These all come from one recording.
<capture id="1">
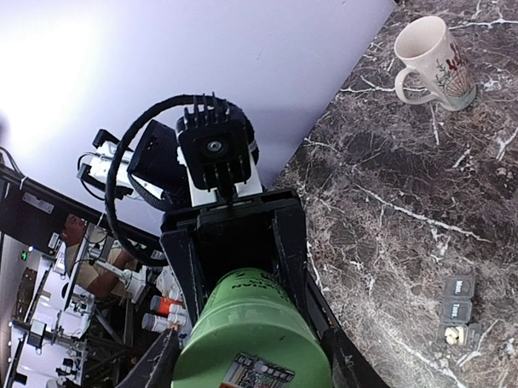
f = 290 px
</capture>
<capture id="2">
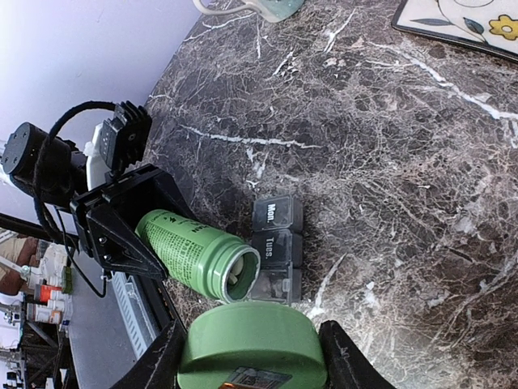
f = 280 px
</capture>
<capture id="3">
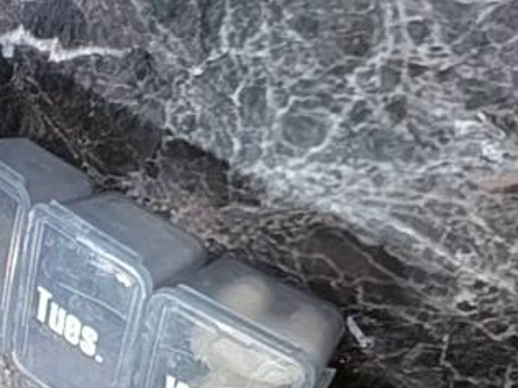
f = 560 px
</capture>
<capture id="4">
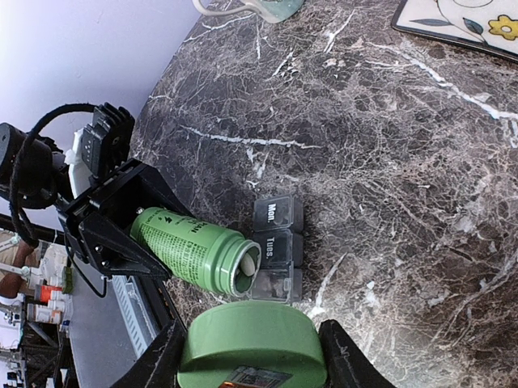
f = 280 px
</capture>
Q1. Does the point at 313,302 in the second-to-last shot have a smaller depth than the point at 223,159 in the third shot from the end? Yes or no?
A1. Yes.

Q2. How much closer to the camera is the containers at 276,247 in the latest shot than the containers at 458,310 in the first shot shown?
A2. 2.1 inches.

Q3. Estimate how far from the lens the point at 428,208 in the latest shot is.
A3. 6.3 inches.

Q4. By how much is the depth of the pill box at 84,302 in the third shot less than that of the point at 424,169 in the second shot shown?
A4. 3.0 inches.

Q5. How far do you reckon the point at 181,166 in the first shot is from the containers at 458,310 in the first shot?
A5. 13.4 inches.

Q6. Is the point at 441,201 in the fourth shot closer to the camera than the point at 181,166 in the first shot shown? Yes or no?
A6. Yes.

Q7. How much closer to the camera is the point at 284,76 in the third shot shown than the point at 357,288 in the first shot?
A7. 13.2 inches.

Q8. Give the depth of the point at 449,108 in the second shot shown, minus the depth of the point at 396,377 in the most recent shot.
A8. 1.0 inches.

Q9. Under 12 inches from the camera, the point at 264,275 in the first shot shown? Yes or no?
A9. Yes.

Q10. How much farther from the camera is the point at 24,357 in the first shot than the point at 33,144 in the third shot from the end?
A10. 79.4 inches.

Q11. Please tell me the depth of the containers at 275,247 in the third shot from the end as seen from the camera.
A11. 8.3 inches.

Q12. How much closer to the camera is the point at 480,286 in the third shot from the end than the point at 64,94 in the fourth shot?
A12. 16.4 inches.

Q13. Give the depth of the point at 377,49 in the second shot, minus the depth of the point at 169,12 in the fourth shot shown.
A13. -14.0 inches.

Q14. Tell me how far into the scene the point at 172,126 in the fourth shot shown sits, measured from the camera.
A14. 18.2 inches.

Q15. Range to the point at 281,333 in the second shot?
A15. 2.9 inches.

